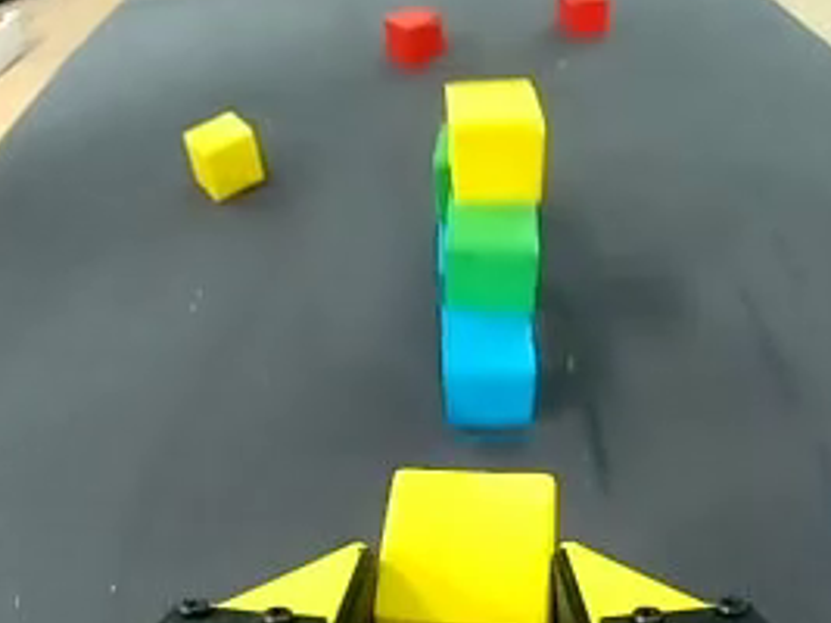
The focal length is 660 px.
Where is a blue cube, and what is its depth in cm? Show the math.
Location: (483, 350)
Opposite edges: (490, 316), (490, 428)
Apparent span = 428 - 316 = 112 px
Real span: about 3.9 cm
Depth = focal length * real span / apparent span = 660 * 3.9 / 112 = 23.0 cm
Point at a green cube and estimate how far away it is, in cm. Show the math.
Location: (490, 241)
Opposite edges: (491, 207), (491, 313)
Apparent span = 313 - 207 = 106 px
Real span: about 3.5 cm
Depth = focal length * real span / apparent span = 660 * 3.5 / 106 = 21.8 cm
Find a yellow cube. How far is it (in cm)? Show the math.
Location: (490, 116)
Opposite edges: (449, 141), (543, 141)
Apparent span = 543 - 449 = 94 px
Real span: about 3.0 cm
Depth = focal length * real span / apparent span = 660 * 3.0 / 94 = 21.1 cm
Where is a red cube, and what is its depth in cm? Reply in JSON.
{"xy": [415, 32], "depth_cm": 41.0}
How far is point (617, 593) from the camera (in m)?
0.09
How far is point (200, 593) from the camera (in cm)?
18.3
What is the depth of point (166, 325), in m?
0.26
